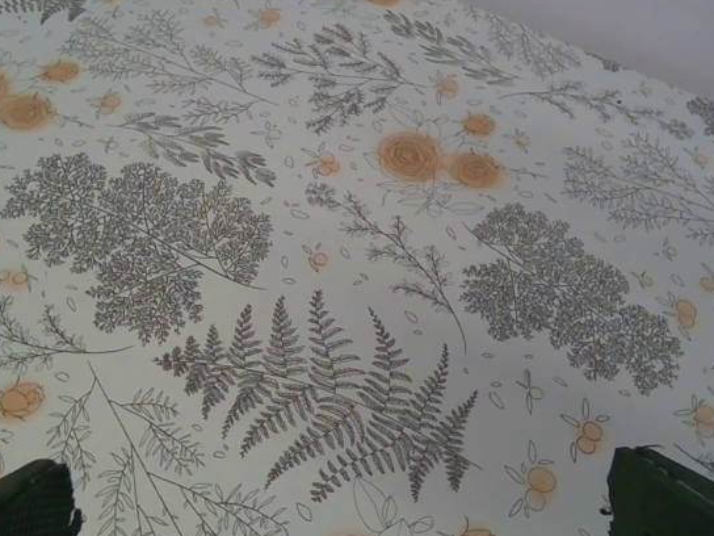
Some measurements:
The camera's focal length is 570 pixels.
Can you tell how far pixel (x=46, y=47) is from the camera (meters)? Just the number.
0.371
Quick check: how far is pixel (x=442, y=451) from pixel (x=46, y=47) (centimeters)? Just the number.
35.7
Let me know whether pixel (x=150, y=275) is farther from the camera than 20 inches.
no
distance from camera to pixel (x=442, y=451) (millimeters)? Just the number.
263
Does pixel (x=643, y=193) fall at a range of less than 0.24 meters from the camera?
no
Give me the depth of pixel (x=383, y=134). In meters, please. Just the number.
0.359
